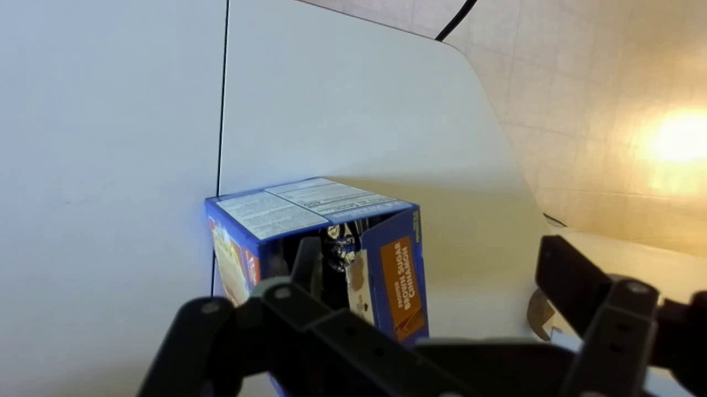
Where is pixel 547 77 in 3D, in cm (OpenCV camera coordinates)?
(61.3, -39.4, 129.3)

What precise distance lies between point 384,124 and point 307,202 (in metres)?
0.140

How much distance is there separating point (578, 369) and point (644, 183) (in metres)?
1.977

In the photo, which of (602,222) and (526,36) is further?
(602,222)

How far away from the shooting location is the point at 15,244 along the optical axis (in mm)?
245

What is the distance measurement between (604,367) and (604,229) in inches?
69.82

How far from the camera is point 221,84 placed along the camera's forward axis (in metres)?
0.288

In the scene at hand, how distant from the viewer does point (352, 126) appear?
34.6cm

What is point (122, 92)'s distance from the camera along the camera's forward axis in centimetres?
26.0

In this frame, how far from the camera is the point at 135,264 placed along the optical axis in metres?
0.279

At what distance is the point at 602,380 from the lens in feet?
0.241

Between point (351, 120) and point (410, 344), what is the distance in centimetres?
18.8

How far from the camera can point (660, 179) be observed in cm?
173.9

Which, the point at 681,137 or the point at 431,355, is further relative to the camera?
the point at 681,137

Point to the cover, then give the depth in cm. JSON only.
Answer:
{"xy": [399, 278], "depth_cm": 23.6}

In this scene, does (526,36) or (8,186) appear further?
(526,36)

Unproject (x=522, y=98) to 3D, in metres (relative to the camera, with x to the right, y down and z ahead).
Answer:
(0.516, -0.316, 1.252)

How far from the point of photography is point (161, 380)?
0.083 m
